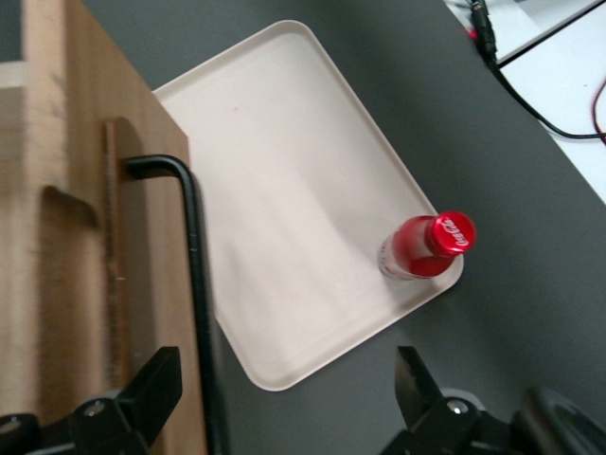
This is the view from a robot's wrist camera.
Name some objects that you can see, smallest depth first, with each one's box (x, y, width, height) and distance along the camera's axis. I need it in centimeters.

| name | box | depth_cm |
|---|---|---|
| wooden drawer cabinet | [0, 0, 204, 454] | 14.0 |
| red coca-cola bottle | [379, 211, 97, 69] | 25.3 |
| beige plastic tray | [155, 21, 308, 370] | 43.2 |

